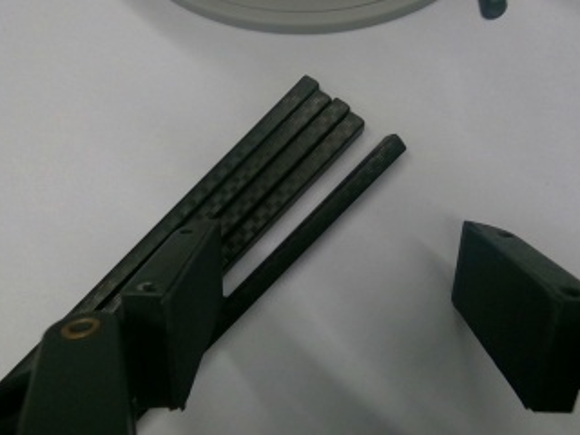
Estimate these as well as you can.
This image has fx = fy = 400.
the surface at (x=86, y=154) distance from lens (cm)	12.5
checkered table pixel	Checkered table not visible.
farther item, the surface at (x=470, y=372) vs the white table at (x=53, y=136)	white table at (x=53, y=136)
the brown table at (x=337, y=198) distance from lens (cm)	Brown table not visible.
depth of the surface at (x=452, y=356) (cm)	10.2
